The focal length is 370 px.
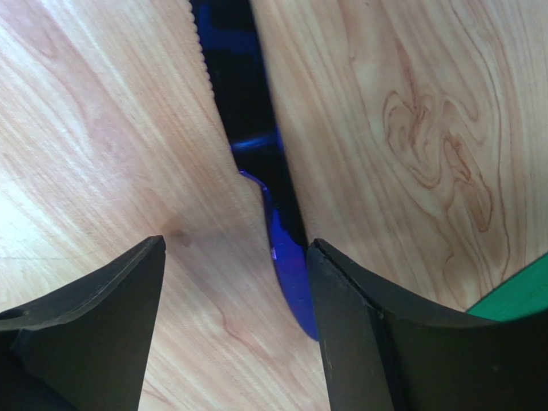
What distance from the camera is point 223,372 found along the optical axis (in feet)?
0.658

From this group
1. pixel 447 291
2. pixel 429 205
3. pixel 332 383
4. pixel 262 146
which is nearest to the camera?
pixel 332 383

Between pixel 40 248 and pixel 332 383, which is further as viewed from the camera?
pixel 40 248

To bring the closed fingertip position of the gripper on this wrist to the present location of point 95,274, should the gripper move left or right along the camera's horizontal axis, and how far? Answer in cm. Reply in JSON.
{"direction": "left", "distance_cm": 3.5}

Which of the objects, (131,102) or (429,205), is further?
(429,205)

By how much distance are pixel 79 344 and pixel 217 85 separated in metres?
0.090

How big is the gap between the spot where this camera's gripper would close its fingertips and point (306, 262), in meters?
0.035

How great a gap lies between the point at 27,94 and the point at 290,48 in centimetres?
9.1

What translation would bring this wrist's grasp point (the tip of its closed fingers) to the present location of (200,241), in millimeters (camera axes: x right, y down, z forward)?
(-15, -1, 7)

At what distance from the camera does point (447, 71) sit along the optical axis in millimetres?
135

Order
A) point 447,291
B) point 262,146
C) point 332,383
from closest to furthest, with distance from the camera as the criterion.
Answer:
point 332,383, point 262,146, point 447,291

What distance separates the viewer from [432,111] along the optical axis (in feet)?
0.465

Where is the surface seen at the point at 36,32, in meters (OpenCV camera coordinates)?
(-0.075, -0.055, 0.108)

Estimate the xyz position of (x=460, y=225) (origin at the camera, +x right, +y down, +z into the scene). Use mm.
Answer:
(81, 9, 171)

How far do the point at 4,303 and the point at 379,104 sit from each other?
0.605 ft

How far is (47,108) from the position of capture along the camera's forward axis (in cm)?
12.0

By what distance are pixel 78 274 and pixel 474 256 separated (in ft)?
0.598

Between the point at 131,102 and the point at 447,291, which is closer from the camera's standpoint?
the point at 131,102

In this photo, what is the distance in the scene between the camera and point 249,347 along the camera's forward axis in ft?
0.634

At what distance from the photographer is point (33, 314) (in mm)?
72

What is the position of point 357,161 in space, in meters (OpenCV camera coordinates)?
(0.032, -0.017, 0.148)

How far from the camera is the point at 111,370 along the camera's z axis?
85 millimetres

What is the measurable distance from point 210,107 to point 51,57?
5.5 cm

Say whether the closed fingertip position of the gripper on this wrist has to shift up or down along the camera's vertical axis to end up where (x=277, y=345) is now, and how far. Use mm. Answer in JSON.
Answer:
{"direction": "down", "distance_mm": 57}

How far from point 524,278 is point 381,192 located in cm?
9.4

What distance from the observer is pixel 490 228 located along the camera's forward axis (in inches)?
6.85

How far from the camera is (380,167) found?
151mm
